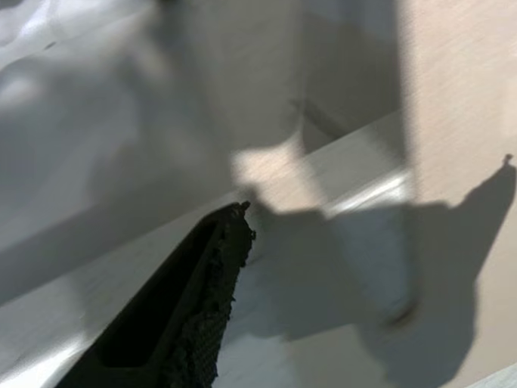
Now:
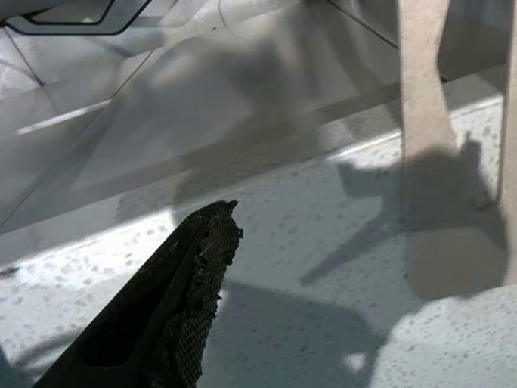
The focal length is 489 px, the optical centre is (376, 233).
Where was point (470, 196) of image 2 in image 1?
[379, 307]
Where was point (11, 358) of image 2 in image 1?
out of view
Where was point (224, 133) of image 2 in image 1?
[30, 221]
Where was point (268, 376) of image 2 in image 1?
out of view
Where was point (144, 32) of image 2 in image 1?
out of view
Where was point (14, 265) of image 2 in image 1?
out of view
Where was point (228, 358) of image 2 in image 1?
out of view
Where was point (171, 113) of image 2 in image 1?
out of view
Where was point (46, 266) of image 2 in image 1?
out of view
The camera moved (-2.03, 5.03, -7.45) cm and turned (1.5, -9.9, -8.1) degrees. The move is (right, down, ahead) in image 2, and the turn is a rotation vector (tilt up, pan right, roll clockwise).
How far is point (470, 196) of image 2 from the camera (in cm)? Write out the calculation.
Match in image 1: (379, 307)
Lens distortion: small
Without the rotation = (379, 307) rotated by (-1.5, 9.9, 8.1) degrees = (453, 327)
Disparity in y = 327 − 196 = 131 px
Pixels from centre = 327 − 233 = 94 px
Depth = (focal length × move down − pixels from centre × move ahead) / disparity = (489 × 5.03 − 94 × (-7.45)) / 131 = (2459.67 − (-700.3)) / 131 = 3159.97 / 131 = 24.1 cm
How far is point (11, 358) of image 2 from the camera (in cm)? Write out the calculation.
Match in image 1: out of view, so can't triangulate
Estimated depth ≈ 22.7 cm
